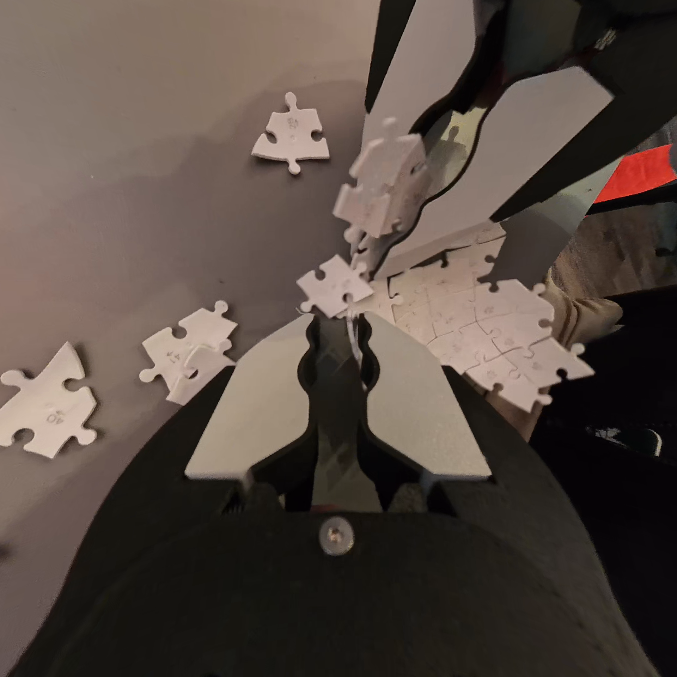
Q1. The curved shell @ (487, 329): more than 3 inches from the lens or not?
[a] No
[b] Yes
A1. [b]

Q2. Camera-to-table @ (128, 183) range?
[a] 4.5 inches
[b] 1.0 inches
[c] 2.1 inches
A2. [a]

Q3. Is the surface at (531, 40) nearer the camera than the surface at (357, 675), or is it the reverse?
[a] the surface at (531, 40)
[b] the surface at (357, 675)
A3. [b]

Q4. Verify: the surface at (618, 325) has smaller depth from the camera than the surface at (93, 414).
[a] No
[b] Yes
A4. [a]

Q5. distance from the table @ (128, 183) to the curved shell @ (487, 329)?
[a] 13.1 inches
[b] 7.4 inches
[c] 4.2 inches
A5. [b]

Q6. distance from camera to the surface at (587, 225)?
[a] 89.7 inches
[b] 62.8 inches
[c] 128.0 inches
[d] 44.0 inches
A6. [b]

Q7. Please tell me the depth of the surface at (605, 637) as seen from the camera.
[a] 3.0 inches
[b] 1.6 inches
A7. [b]

